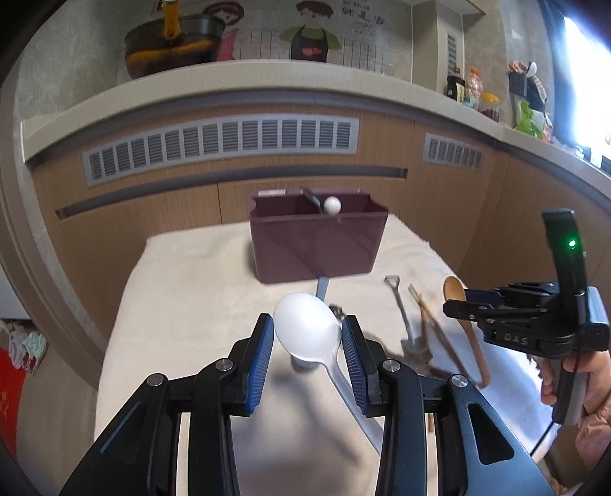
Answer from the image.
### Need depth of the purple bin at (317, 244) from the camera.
300 mm

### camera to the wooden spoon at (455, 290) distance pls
217 mm

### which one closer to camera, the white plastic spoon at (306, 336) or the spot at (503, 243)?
the white plastic spoon at (306, 336)

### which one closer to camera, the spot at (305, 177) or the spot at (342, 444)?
the spot at (342, 444)

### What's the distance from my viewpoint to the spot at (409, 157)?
490 mm

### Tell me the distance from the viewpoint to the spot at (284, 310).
126 mm

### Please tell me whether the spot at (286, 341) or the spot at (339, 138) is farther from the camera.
the spot at (339, 138)

